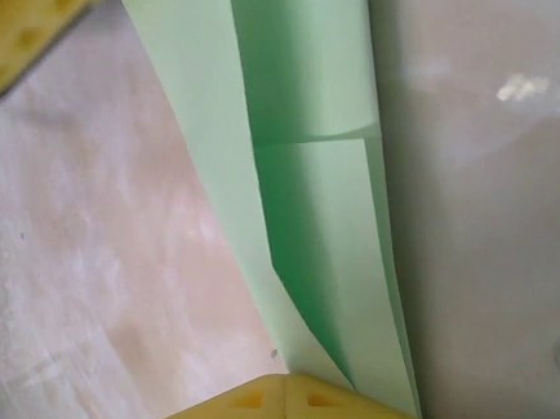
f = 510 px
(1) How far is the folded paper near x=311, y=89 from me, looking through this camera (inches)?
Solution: 3 inches.
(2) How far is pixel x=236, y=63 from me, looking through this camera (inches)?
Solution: 3 inches.
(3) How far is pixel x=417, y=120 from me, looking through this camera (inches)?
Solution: 3 inches.
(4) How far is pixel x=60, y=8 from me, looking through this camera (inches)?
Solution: 3 inches.
